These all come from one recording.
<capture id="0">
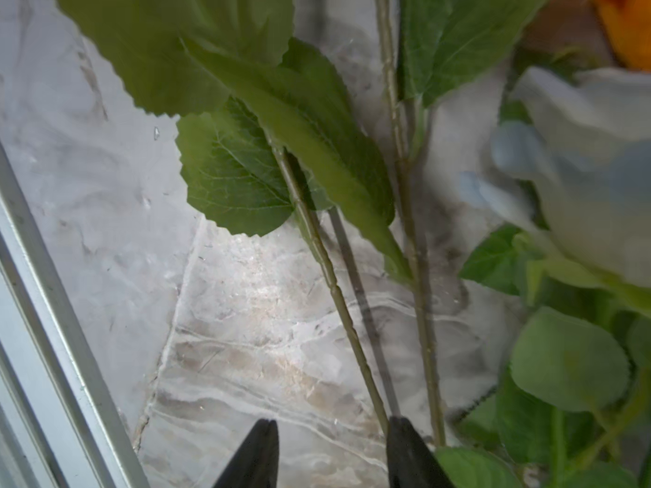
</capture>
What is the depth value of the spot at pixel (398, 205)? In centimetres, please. Estimated at 13.7 cm.
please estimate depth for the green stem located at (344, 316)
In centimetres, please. 14.4 cm, roughly.
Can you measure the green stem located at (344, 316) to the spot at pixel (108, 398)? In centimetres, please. Straight line: 13.9 cm.
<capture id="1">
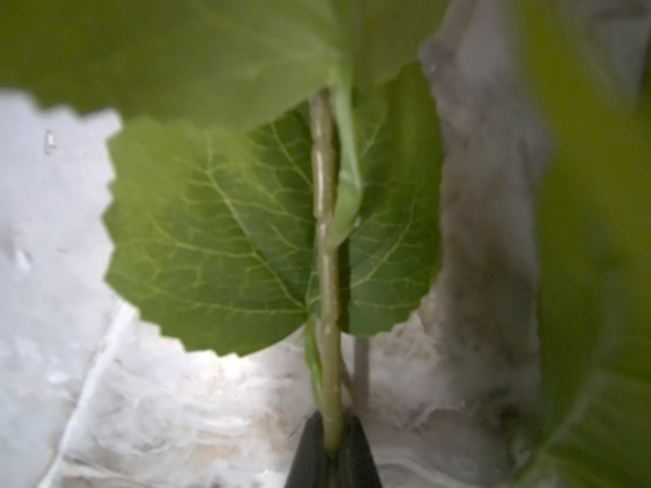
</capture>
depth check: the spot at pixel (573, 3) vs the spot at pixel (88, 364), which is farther The spot at pixel (88, 364) is deeper.
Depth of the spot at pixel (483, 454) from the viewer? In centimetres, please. Depth: 9.5 cm.
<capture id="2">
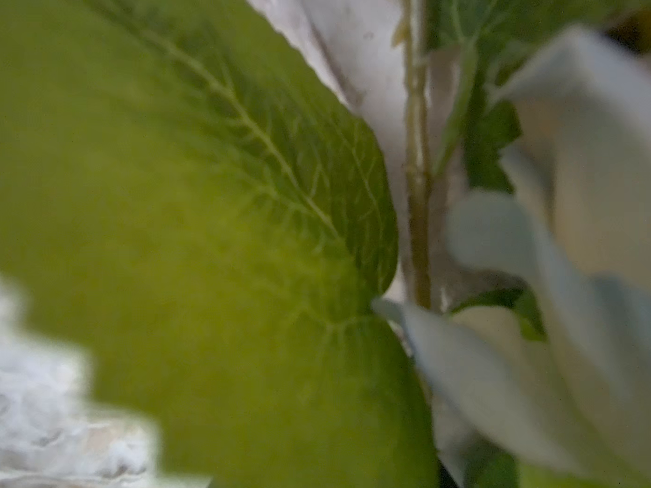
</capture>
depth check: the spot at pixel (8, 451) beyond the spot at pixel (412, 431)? Yes
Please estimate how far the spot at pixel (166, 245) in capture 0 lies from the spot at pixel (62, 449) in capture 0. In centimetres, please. approx 13.3 cm
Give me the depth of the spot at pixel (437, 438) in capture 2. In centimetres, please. Around 8.8 cm.
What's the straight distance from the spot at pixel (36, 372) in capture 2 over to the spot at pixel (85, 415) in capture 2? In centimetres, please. Straight line: 1.8 cm.
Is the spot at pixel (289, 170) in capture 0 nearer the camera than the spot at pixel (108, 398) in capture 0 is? Yes
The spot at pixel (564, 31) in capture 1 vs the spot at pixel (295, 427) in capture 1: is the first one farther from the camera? No
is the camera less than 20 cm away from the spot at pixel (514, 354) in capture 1 Yes
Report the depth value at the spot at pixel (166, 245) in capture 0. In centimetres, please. About 15.6 cm.
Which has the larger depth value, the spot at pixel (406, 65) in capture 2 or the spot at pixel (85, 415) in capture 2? My answer is the spot at pixel (85, 415) in capture 2.
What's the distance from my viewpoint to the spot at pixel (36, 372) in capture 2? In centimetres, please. Looks like 9.3 cm.
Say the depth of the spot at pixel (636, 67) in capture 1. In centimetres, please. The camera is 7.4 cm from the spot at pixel (636, 67) in capture 1.
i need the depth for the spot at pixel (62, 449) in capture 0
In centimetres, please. Somewhere near 18.0 cm.
